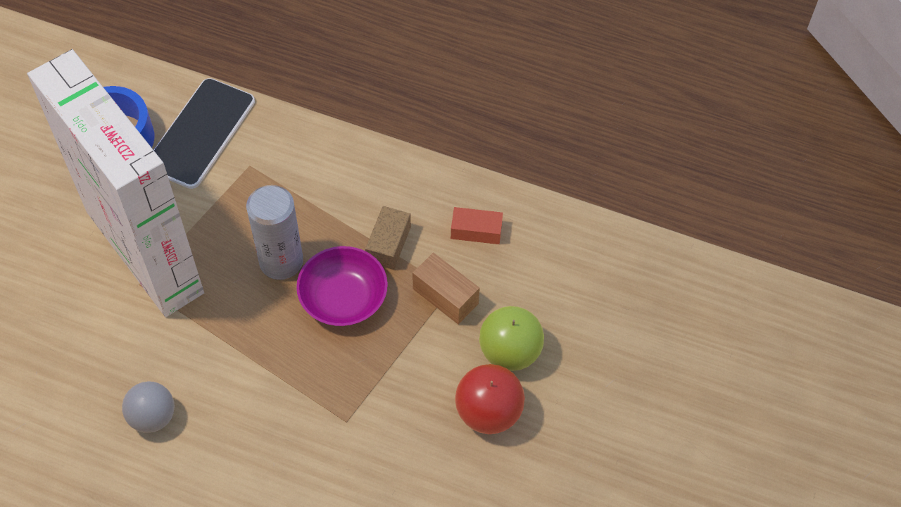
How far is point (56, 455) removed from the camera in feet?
4.712

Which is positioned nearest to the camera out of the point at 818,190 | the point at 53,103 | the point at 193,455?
the point at 53,103

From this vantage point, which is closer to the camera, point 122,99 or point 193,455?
point 193,455

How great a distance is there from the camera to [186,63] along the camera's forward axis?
2562 millimetres

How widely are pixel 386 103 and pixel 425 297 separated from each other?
41.21 inches

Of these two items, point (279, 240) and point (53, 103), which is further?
point (279, 240)

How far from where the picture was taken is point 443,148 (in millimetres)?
2469

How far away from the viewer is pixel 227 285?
154.6cm

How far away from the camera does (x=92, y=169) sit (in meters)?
1.344

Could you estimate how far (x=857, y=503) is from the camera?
1422 millimetres

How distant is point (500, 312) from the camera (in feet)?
4.805

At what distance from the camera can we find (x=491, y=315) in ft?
4.823

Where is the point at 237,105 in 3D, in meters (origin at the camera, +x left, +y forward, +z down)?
(0.275, 1.671, -0.191)

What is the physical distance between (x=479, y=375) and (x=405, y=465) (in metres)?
0.131

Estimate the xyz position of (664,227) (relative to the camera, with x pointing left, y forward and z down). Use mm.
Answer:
(-396, 2387, -49)

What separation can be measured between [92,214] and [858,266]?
4.654ft

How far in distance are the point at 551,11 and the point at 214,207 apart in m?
1.236
